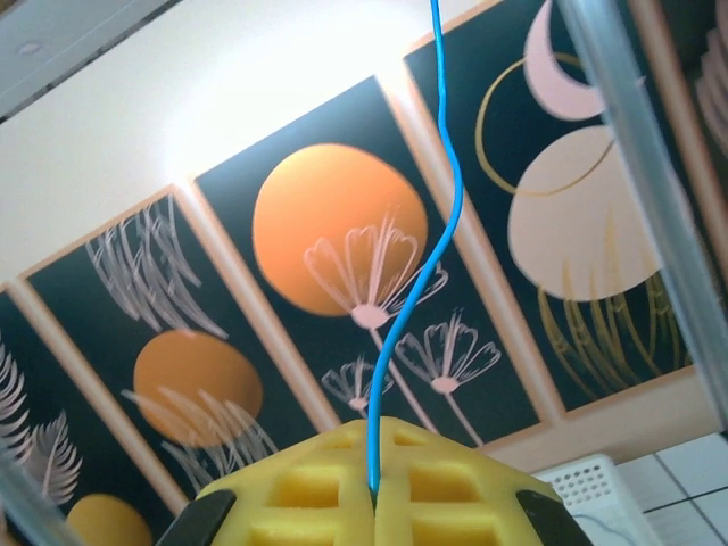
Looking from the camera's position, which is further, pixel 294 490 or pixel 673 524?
pixel 673 524

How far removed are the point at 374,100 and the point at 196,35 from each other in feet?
0.856

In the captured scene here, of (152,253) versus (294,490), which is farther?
(152,253)

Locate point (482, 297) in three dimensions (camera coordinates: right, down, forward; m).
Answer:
(0.183, 0.030, 0.692)

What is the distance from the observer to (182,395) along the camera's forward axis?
0.781 meters

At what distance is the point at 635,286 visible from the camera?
67.0cm

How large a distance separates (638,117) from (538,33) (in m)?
0.169

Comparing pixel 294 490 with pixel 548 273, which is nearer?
pixel 294 490

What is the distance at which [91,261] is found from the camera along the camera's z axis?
720 millimetres

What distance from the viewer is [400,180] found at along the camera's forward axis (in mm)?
649

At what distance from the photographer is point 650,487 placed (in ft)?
2.205

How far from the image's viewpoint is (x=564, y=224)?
2.138ft

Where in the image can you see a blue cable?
(456, 209)

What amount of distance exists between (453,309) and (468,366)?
10.2cm

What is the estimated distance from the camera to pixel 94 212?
0.695m

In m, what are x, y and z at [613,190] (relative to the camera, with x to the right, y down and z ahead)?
(0.355, -0.124, 0.633)

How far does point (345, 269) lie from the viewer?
0.694 m

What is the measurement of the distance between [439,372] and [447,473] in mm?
684
